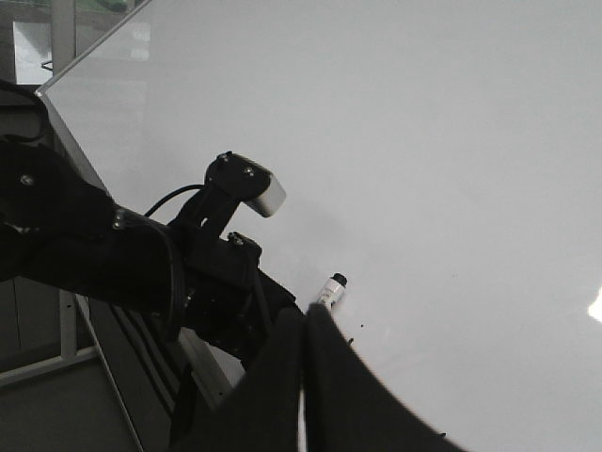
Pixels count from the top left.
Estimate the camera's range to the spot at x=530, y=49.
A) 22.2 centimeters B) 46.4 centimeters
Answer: B
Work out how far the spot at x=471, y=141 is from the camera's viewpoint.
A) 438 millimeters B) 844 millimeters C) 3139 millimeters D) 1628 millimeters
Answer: A
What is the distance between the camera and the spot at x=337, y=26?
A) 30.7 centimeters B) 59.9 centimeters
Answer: B
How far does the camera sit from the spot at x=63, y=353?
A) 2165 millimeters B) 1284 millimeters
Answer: B
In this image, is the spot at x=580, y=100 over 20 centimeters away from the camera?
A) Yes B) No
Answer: A
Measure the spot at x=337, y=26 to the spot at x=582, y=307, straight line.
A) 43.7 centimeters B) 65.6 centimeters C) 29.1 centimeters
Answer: A
